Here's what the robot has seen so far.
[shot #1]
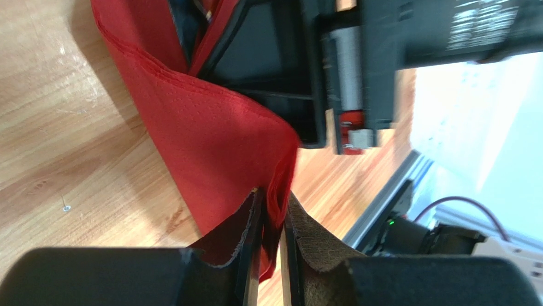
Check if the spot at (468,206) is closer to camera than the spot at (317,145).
No.
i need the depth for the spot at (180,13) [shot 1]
The depth of the spot at (180,13) is 0.142 metres.
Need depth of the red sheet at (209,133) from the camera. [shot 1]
The distance from the camera to the red sheet at (209,133) is 0.132 metres.
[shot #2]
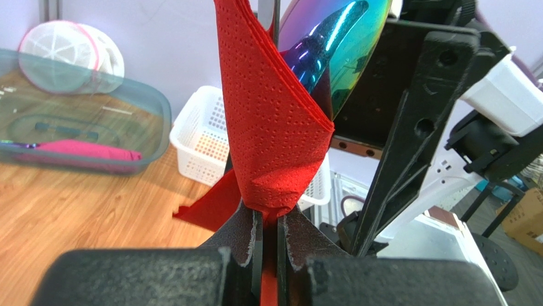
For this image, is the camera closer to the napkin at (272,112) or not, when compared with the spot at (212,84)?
Yes.
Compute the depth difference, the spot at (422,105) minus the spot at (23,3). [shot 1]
The spot at (422,105) is farther from the camera than the spot at (23,3) by 0.297 metres.
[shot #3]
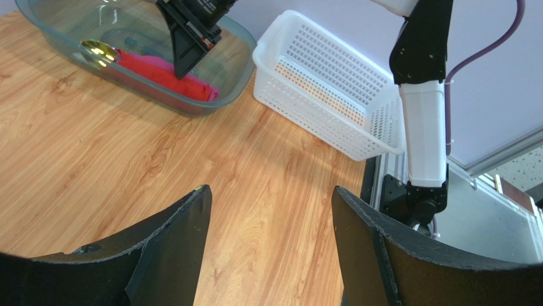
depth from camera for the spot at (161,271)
The spot at (161,271) is at a depth of 0.083 metres.
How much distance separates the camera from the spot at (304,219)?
In this image, the depth of the spot at (304,219) is roughly 0.530 metres.
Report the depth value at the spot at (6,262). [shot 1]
The spot at (6,262) lies at roughly 0.125 metres from the camera.
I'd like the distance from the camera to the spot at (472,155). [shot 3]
The z-distance from the camera to the spot at (472,155) is 0.818 metres.
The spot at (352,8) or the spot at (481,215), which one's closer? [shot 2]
Between the spot at (481,215) and the spot at (352,8), the one more in the foreground is the spot at (352,8).
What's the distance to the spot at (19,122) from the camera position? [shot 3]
Relative to the camera, the spot at (19,122) sits at a depth of 0.414 metres.
